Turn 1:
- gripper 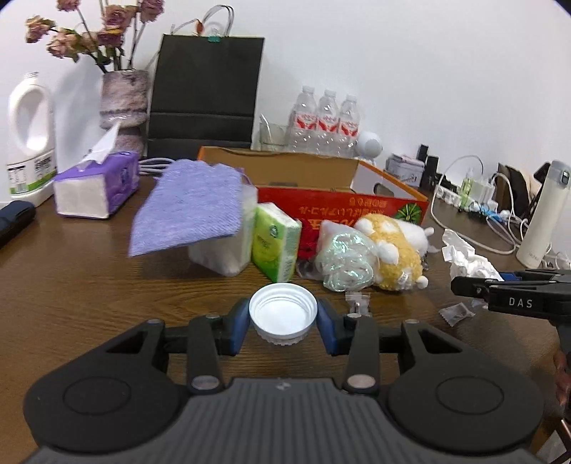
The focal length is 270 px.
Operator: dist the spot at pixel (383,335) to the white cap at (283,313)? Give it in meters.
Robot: About 0.059 m.
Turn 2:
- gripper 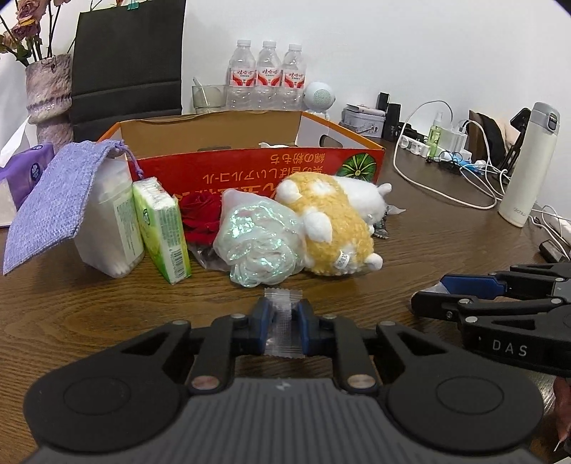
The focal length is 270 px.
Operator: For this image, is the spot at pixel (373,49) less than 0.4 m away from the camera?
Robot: No.
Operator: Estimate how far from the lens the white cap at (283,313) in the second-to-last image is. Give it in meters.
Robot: About 0.137 m.
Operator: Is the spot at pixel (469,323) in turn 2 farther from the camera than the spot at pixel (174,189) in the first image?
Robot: No.
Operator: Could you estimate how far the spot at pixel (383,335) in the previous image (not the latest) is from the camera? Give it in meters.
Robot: About 0.093 m.
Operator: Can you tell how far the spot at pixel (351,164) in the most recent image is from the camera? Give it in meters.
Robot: About 0.277 m.
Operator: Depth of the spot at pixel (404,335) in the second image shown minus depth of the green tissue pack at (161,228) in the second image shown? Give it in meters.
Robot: About -0.066 m.
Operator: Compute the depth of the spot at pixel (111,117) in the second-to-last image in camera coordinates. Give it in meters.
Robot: About 0.481 m.
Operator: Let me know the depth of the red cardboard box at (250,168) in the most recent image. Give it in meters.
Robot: About 0.238 m.
